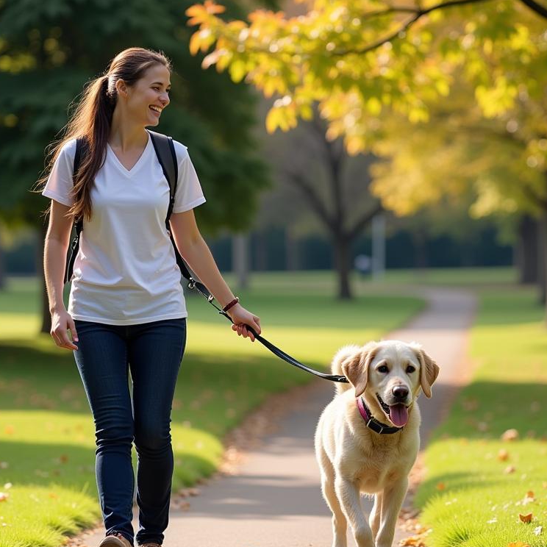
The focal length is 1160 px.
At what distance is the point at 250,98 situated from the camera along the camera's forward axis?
69.7 feet

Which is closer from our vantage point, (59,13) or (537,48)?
(537,48)

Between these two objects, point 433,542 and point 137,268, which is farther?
point 433,542

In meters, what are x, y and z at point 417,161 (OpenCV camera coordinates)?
(3.49, -2.72, 28.11)

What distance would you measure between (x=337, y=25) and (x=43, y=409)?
606cm

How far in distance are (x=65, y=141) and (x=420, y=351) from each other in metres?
2.09

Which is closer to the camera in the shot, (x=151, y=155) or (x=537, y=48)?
(x=151, y=155)

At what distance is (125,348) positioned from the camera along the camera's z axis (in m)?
5.59

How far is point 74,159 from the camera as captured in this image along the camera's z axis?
5.60 meters

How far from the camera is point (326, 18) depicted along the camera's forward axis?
12.4 m

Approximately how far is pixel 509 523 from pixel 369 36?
798 centimetres

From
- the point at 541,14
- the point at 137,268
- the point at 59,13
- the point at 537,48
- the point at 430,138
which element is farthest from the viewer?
the point at 430,138

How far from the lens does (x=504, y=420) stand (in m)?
13.4

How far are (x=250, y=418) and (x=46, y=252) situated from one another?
9653 millimetres

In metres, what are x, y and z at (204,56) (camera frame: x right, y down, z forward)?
(-1.20, -3.75, 20.06)

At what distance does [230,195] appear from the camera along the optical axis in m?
19.4

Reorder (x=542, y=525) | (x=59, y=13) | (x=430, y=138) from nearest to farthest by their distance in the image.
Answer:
1. (x=542, y=525)
2. (x=59, y=13)
3. (x=430, y=138)

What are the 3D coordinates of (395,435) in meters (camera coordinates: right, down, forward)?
(0.62, 0.83, 5.87)

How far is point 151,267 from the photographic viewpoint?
5.52 meters

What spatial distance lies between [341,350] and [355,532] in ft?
3.16

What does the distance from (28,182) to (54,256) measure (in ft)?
38.0

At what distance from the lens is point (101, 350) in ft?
18.0

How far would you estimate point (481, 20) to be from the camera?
559 inches
